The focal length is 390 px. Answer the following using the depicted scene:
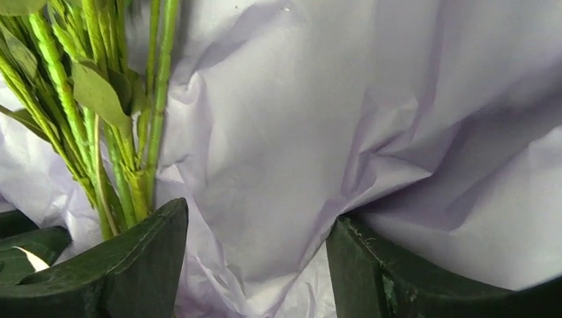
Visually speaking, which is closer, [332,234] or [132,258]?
[132,258]

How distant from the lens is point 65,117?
0.173 meters

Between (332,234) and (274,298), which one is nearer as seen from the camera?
(332,234)

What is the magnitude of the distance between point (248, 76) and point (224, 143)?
1.11 inches

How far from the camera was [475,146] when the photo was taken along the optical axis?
11.5cm

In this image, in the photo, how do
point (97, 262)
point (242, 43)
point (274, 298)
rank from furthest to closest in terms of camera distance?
point (274, 298)
point (242, 43)
point (97, 262)

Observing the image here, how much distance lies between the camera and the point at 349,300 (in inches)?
4.40

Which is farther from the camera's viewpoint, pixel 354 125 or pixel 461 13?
pixel 354 125

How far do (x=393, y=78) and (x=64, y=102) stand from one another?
0.136m

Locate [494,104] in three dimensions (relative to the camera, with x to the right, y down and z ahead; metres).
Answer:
(0.059, -0.015, 0.109)

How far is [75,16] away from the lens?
0.140 meters

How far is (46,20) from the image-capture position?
0.484 feet

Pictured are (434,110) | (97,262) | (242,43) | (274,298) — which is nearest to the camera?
(97,262)

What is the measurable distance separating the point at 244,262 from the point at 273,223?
0.024 metres

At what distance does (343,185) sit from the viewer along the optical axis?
13.3cm

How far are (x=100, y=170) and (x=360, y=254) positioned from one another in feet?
0.435

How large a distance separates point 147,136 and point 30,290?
0.363 feet

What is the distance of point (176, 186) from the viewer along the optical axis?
0.575 ft

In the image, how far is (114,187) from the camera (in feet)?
0.608

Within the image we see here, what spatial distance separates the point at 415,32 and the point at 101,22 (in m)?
0.108

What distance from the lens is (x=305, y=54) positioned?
0.409 feet

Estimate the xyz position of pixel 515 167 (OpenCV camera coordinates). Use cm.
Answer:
(6.2, 0.2, 10.5)

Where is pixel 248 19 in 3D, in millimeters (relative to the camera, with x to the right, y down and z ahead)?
(-11, -47, 131)
